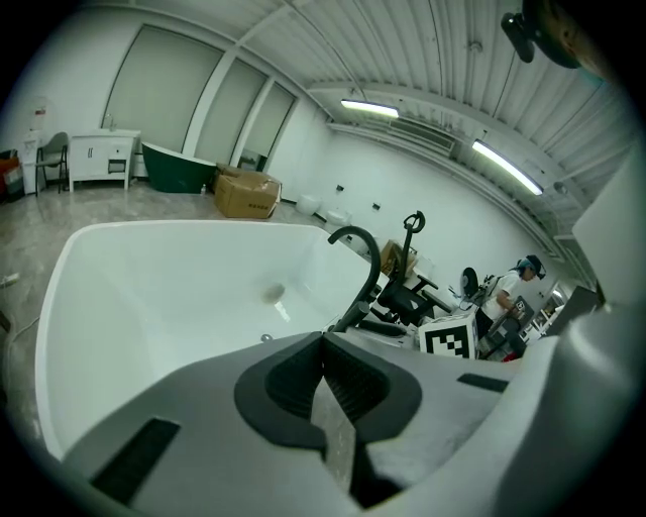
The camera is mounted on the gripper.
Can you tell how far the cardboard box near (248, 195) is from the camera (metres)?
1.91 meters
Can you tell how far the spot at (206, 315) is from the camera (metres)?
0.67 meters
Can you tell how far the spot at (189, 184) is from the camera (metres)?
1.78 meters
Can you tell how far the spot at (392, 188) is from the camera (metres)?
3.04 meters
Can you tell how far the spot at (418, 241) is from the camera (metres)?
2.88 meters
